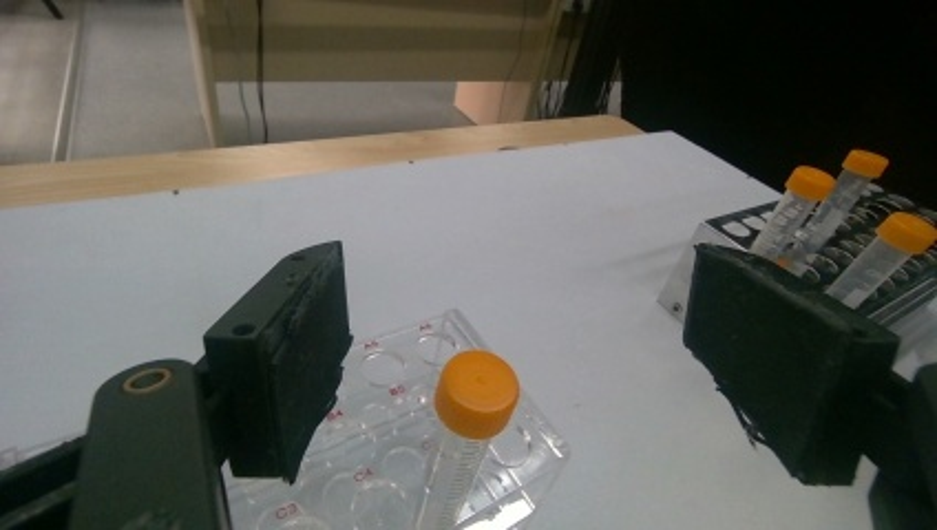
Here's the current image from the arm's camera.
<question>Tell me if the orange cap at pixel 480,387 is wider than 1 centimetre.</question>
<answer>Yes.</answer>
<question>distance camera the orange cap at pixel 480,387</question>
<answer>12.1 centimetres.</answer>
